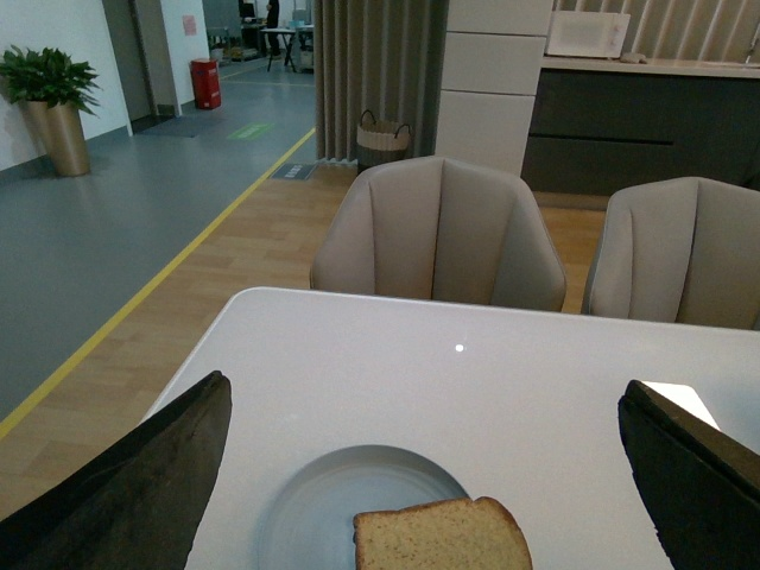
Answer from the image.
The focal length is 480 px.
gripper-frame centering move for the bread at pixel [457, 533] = right by 6.0cm / down by 31.7cm
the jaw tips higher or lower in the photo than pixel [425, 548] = higher
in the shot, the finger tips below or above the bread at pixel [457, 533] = above
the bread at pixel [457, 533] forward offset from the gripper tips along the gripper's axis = 17.1cm
